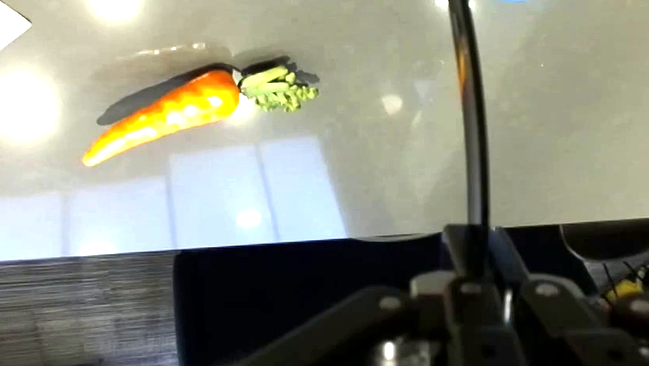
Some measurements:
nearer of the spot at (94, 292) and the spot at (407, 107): The spot at (407, 107).
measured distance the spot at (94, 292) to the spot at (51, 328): 0.333 metres.
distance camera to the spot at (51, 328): 2.689 metres.
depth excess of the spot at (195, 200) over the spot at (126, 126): 0.166 metres.
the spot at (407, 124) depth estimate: 0.640 metres.
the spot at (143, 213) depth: 0.654 metres.
